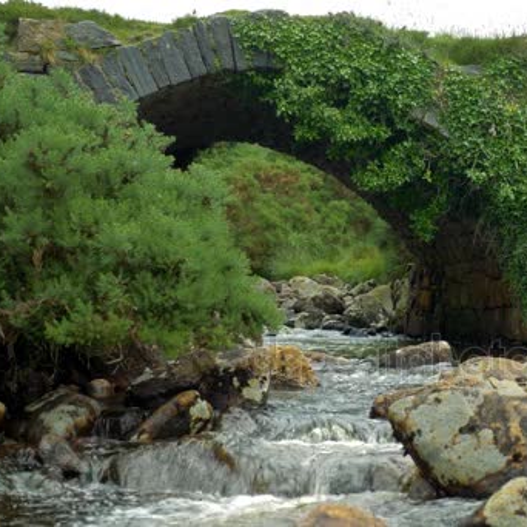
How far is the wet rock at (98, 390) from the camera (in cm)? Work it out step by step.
Opposite edges: (85, 389), (114, 389)
Real span ≈ 20.4 cm
Span in the image = 114 - 85 = 29 px
Focal length ≈ 1050 px
Distance from the camera = focal length * real span / span in the image = 1050 * 20.4 / 29 = 738.6 cm
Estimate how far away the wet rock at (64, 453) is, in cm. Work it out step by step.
Opposite edges: (37, 441), (87, 469)
Real span ≈ 32.8 cm
Span in the image = sqrt((87 - 37)^2 + (469 - 441)^2) = 57 px
Distance from the camera = focal length * real span / span in the image = 1050 * 32.8 / 57 = 604.2 cm
